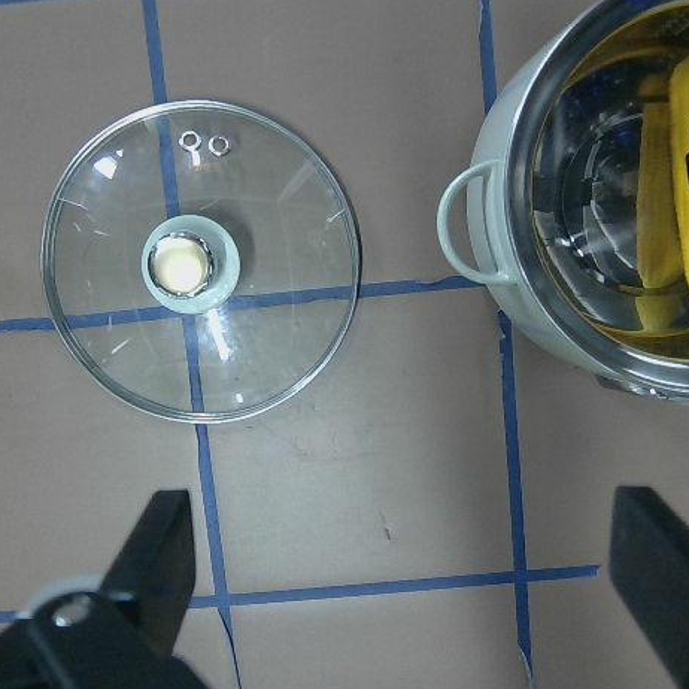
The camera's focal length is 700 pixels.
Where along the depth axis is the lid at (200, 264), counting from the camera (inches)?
About 18.0 in from the camera.
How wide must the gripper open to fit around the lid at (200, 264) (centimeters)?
Close to 23.9 cm.
